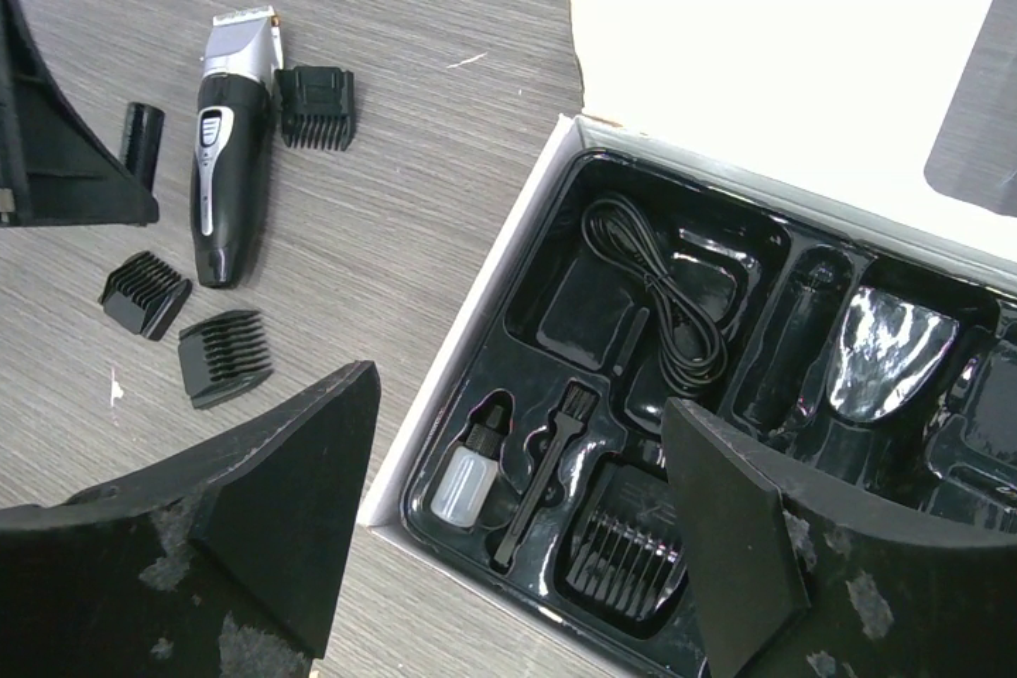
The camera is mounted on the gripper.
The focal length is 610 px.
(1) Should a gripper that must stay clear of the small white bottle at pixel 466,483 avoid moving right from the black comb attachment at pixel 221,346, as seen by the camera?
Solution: yes
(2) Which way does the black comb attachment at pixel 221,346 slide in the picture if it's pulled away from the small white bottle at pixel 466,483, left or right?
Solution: left
